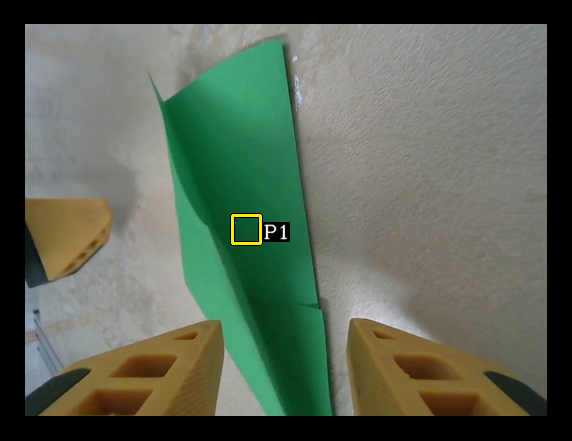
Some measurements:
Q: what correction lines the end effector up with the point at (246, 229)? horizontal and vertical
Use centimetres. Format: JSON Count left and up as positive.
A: {"left_cm": 1.8, "up_cm": 0.4}
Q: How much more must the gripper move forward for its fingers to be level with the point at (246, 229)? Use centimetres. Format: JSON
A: {"result_cm": 5.6}
